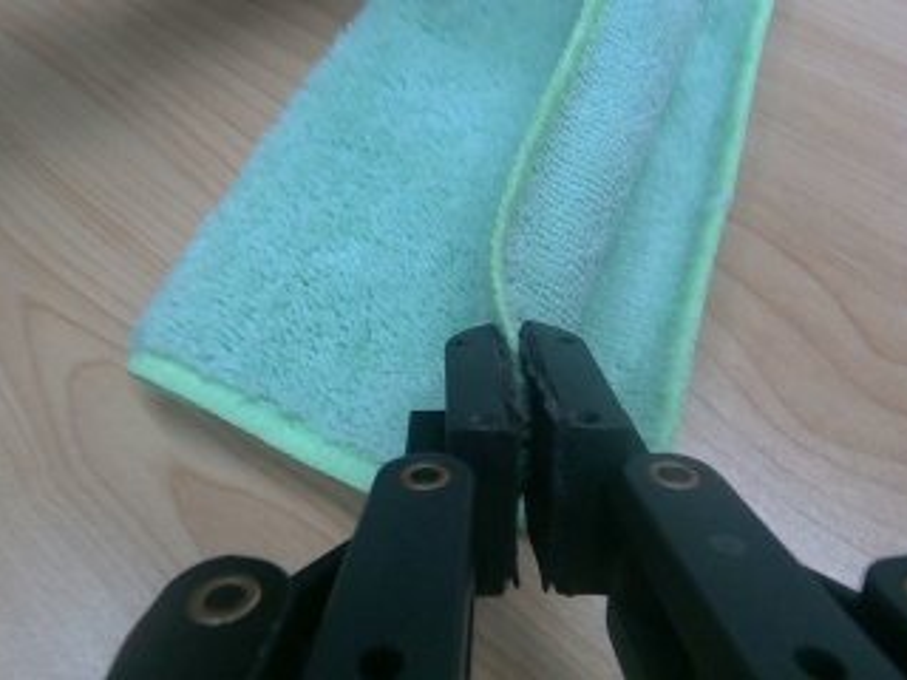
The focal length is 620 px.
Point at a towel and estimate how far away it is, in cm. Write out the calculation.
Location: (488, 177)
Edges: (239, 176), (708, 275)
Span in the image = √((708 - 239)² + (275 - 176)²) = 479 px
Real span ≈ 12.4 cm
Depth = focal length × real span / span in the image = 620 × 12.4 / 479 = 16.1 cm
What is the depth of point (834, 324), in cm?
13.9
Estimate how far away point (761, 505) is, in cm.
12.3
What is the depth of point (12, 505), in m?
0.140
